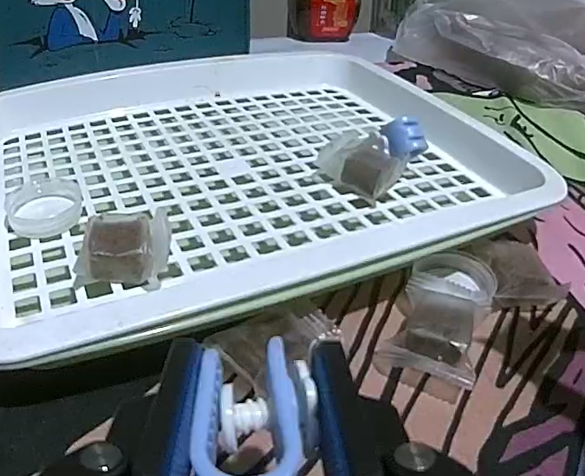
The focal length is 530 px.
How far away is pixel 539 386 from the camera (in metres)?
0.203

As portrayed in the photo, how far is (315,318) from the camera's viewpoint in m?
0.211

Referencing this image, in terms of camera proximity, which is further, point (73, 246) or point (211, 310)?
point (73, 246)

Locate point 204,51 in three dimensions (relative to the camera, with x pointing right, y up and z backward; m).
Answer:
(-0.088, 0.188, -0.509)

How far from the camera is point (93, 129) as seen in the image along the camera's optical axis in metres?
0.343

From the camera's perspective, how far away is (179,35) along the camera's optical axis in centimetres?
49.2

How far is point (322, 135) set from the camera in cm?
35.6

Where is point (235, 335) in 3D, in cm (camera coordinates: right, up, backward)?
(-2.1, -3.6, -19.4)

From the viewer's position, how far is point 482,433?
0.184m

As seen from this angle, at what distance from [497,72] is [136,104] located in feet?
1.144

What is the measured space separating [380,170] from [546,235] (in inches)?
4.37

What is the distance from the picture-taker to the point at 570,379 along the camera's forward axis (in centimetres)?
20.6

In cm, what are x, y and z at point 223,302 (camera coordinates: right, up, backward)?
(-2.4, -2.2, -18.1)

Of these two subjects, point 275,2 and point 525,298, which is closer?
point 525,298

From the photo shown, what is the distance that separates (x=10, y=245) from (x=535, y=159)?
298 millimetres

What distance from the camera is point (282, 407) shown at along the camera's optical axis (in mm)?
106

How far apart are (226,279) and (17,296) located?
0.319ft

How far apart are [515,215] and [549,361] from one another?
73 mm

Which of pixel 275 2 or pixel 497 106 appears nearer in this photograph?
pixel 497 106

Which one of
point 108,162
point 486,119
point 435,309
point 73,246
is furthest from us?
point 486,119

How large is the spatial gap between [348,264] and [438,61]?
39.6cm

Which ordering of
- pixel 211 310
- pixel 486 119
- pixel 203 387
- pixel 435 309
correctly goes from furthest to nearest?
pixel 486 119, pixel 435 309, pixel 211 310, pixel 203 387

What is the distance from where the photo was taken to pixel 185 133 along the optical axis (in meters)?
0.345
